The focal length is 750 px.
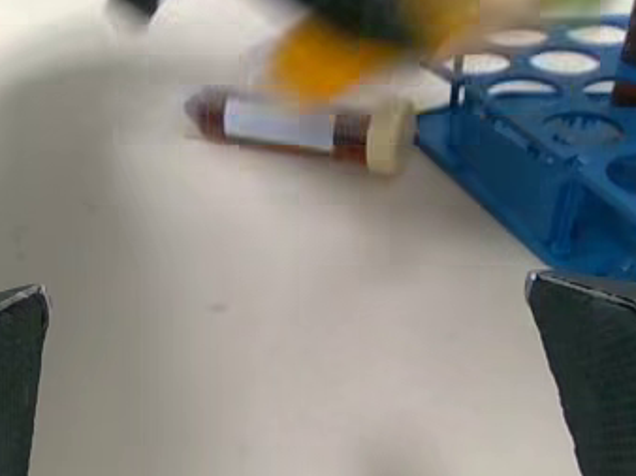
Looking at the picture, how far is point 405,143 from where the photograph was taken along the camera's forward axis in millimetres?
332

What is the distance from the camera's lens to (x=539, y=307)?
10.8 centimetres

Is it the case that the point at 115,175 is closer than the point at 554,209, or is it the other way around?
the point at 554,209

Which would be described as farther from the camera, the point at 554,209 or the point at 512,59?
the point at 512,59

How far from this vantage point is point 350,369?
238 millimetres

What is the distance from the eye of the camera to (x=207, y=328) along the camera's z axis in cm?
25.4

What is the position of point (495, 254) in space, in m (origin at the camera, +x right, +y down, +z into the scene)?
(0.066, 0.007, 0.287)

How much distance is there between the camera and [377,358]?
0.243m

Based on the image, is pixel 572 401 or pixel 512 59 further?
pixel 512 59

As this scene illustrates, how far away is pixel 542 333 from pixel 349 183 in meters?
0.227

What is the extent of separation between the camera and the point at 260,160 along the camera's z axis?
347 millimetres

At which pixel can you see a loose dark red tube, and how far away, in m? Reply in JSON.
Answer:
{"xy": [298, 126], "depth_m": 0.330}

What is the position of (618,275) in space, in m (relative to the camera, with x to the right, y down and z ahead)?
(0.100, 0.013, 0.260)

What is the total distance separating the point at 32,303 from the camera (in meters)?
0.095

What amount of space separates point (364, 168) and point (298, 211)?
4.4 cm

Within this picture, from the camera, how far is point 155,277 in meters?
0.278

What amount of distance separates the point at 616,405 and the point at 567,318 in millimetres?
16

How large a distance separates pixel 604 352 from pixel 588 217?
0.196 m
